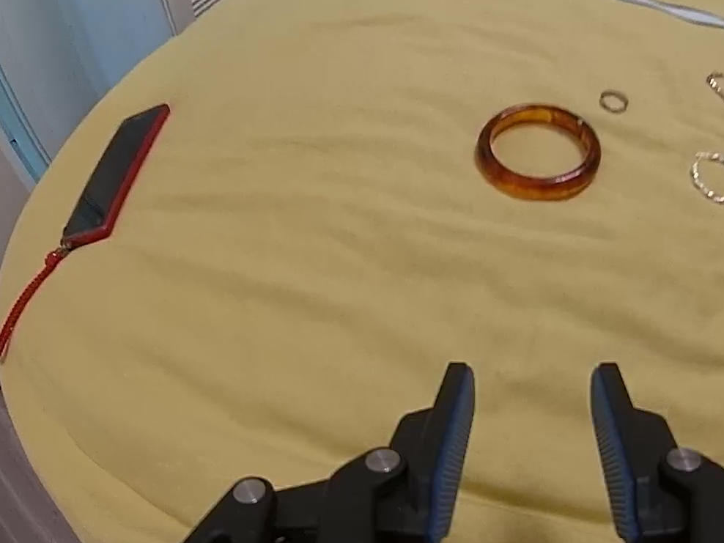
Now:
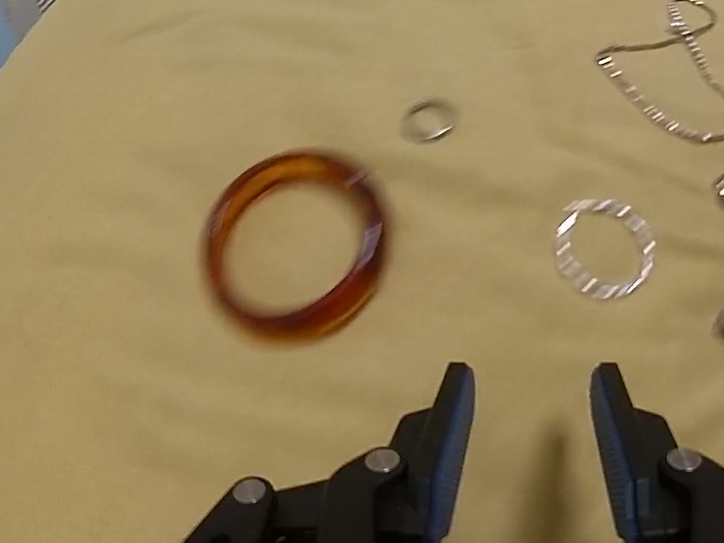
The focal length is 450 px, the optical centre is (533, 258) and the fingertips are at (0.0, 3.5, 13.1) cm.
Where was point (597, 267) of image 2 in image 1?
[713, 186]
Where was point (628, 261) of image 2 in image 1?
out of view
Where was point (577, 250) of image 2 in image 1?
[701, 177]
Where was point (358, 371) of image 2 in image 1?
[586, 218]
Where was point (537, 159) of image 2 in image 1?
[676, 129]
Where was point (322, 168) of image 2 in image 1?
[556, 115]
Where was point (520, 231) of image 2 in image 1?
[670, 163]
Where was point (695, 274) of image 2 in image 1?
out of view
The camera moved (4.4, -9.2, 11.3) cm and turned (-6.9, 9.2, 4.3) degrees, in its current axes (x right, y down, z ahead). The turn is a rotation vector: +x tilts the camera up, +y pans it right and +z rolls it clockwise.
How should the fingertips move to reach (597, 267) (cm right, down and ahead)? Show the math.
Same point in image 1: (713, 186)
Lens distortion: small
With the camera's turn undone = (713, 186) rotated by (6.9, -9.2, -4.3) degrees = (630, 123)
Parallax in y = 123 - 267 = -144 px
Pixels from centre = 123 - 258 = -135 px
Depth = (focal length · move down - pixels from centre · move ahead) / parallax = (450 · (-9.2) - (-135) · 11.3) / (-144) = (-4140 - (-1525.5)) / (-144) = -2614.5 / (-144) = 18.2 cm
Right of the camera = (x - centre x) · depth / focal length = (597 - 533) · 18.2 / 450 = 2.6 cm
Down from the camera = (y - centre y) · depth / focal length = (267 - 258) · 18.2 / 450 = 0.4 cm
Offset = (right, down, depth) - fingertips = (2.6, 0.4, 18.2) - (0.0, 3.5, 13.1) = (2.6, -3.1, 5.1) cm
Between the fingers? no
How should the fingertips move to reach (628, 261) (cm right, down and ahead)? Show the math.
Same point in image 1: out of view, so can't triangulate
Depth by eye ≈ 17.7 cm
Right of the camera = (x - centre x) · depth / focal length = (628 - 533) · 17.7 / 450 = 3.7 cm
Down from the camera = (y - centre y) · depth / focal length = (261 - 258) · 17.7 / 450 = 0.1 cm
Offset = (right, down, depth) - fingertips = (3.7, 0.1, 17.7) - (0.0, 3.5, 13.1) = (3.7, -3.4, 4.6) cm
Between the fingers? no
